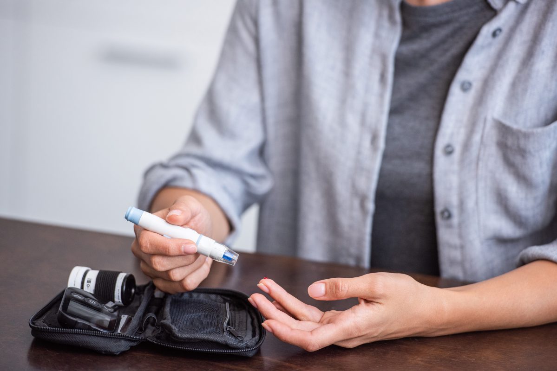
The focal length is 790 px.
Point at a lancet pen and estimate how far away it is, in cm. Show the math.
Location: (182, 233)
Edge pixels: (127, 212), (237, 259)
Span in the image = √((237 − 127)² + (259 − 212)²) = 120 px
True span ≈ 10.8 cm
Depth = focal length × true span / span in the image = 790 × 10.8 / 120 = 71.1 cm
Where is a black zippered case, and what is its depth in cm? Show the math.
Location: (167, 323)
Edge pixels: (30, 327), (261, 320)
Span in the image = √((261 − 30)² + (327 − 320)²) = 231 px
True span ≈ 19.2 cm
Depth = focal length × true span / span in the image = 790 × 19.2 / 231 = 65.7 cm
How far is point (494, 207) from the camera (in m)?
0.912
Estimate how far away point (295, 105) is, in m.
1.062
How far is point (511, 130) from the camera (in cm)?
87.4
